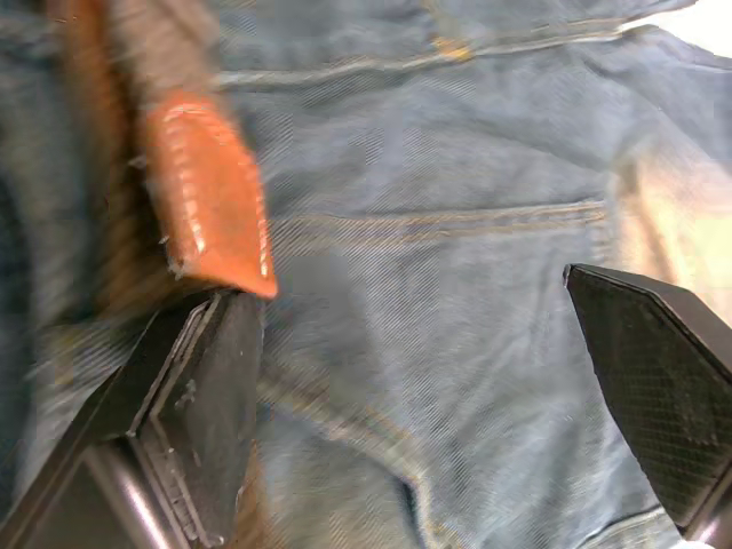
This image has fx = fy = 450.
the surface at column 397, row 184 distance from viewpoint: 18.8 cm.
depth at the surface at column 334, row 459: 14.5 cm.
farther from lens, the surface at column 498, row 315 or the surface at column 379, row 285: The surface at column 498, row 315.
range the surface at column 510, row 300 to the surface at column 397, row 184: 7.6 cm.
farther from viewpoint the surface at column 294, row 238 vs the surface at column 510, row 300: The surface at column 510, row 300.
